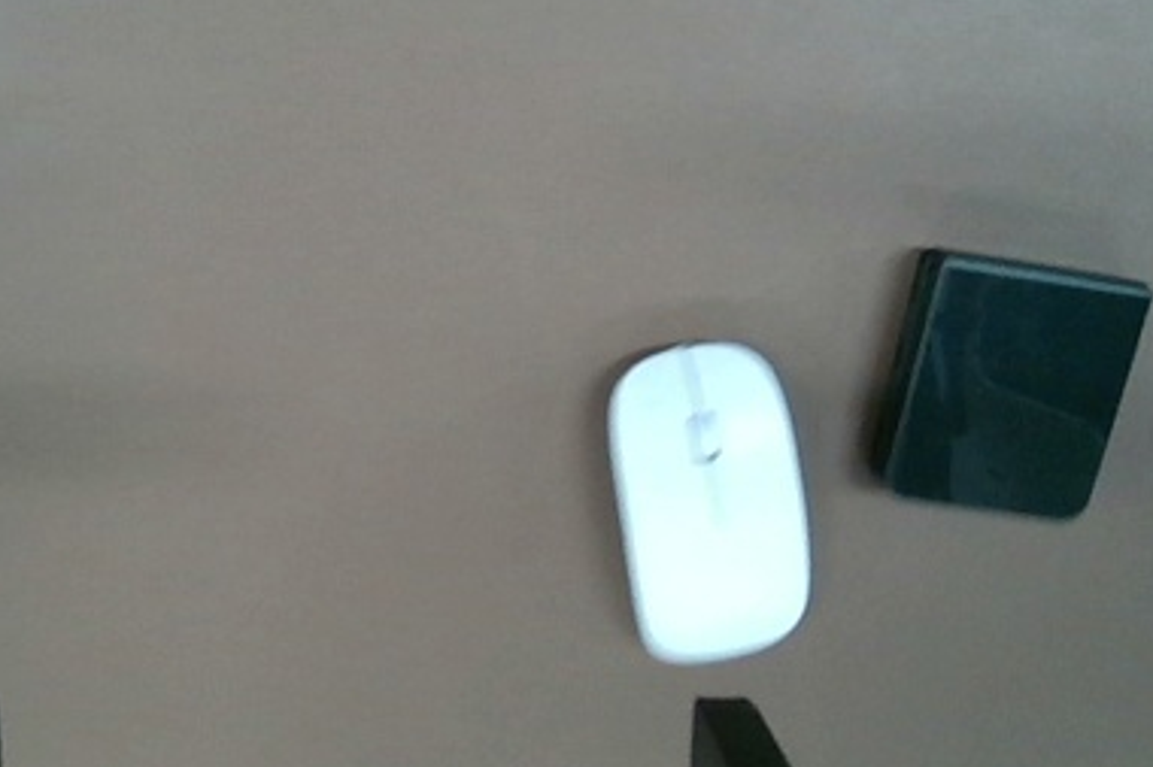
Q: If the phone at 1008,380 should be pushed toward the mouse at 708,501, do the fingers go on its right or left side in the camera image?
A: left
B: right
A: B
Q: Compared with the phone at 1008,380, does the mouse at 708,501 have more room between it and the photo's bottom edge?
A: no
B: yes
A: A
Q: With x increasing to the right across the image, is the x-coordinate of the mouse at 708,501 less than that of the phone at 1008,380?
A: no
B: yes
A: B
